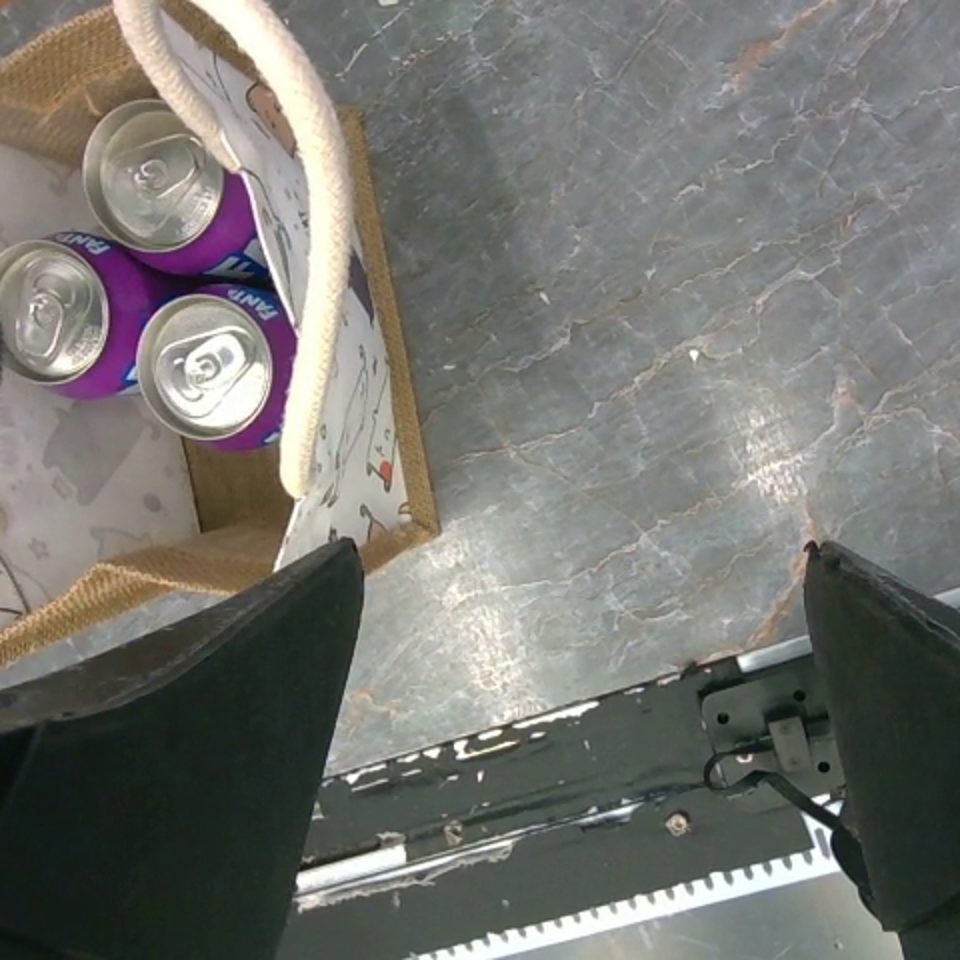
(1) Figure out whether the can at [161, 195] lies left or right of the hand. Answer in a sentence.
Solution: To center on the can at [161, 195], the arm must translate left.
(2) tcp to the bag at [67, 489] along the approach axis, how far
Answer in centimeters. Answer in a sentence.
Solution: The forward distance from the fingertips along the approach axis to the bag at [67, 489] is 12.8 cm.
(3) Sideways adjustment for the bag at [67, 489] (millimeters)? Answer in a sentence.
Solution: To be in line with the bag at [67, 489], the fingertips should slide 223 mm to the left.
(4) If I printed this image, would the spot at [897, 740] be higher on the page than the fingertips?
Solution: No.
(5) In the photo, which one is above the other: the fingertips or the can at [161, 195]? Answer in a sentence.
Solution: The can at [161, 195] appears above the fingertips in the photo.
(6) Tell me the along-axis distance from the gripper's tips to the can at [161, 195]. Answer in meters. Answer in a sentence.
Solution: For the fingertips to be even with the can at [161, 195], the arm must advance 0.181 m.
